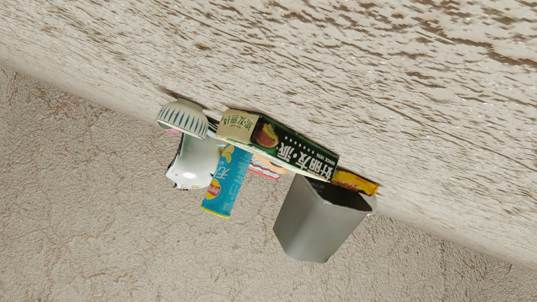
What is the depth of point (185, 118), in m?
0.829
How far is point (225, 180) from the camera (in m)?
0.839
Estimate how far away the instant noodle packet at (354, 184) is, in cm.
104.6
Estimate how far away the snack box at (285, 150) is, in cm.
76.2
